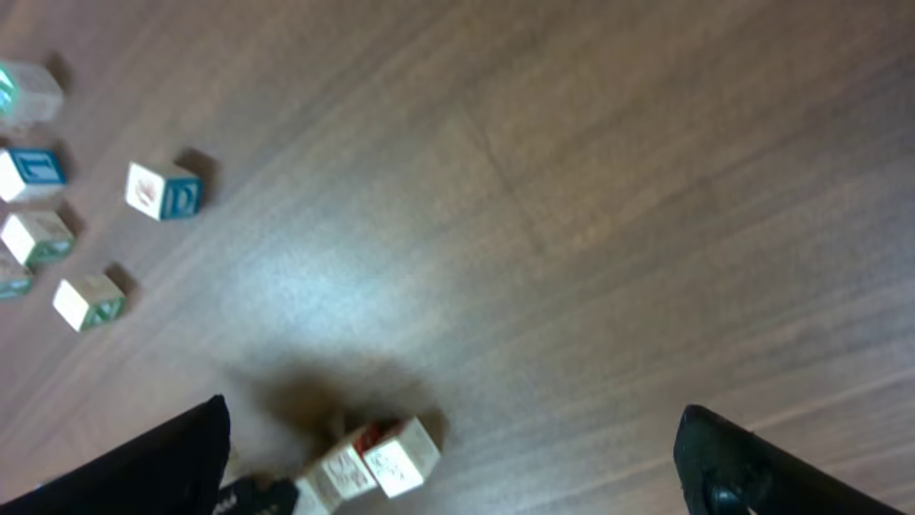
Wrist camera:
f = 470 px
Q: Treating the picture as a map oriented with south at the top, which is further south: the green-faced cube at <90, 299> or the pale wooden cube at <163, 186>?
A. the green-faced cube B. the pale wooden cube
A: B
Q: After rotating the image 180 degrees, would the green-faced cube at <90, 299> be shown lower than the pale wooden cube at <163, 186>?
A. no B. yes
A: A
